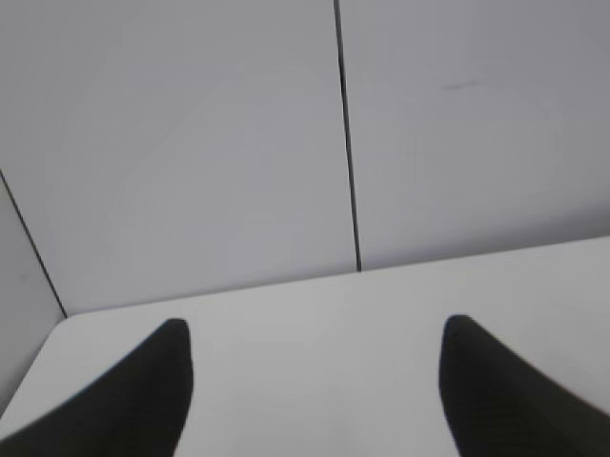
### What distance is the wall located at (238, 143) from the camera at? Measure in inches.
Approximately 19.3 inches.

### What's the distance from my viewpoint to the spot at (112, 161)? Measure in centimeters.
Approximately 48.8 centimeters.

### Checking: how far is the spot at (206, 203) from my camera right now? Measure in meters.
Approximately 0.521 meters.

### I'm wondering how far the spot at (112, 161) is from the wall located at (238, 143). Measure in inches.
Approximately 5.2 inches.

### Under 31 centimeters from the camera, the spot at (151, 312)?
Nope.

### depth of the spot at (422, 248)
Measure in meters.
Approximately 0.578 meters.

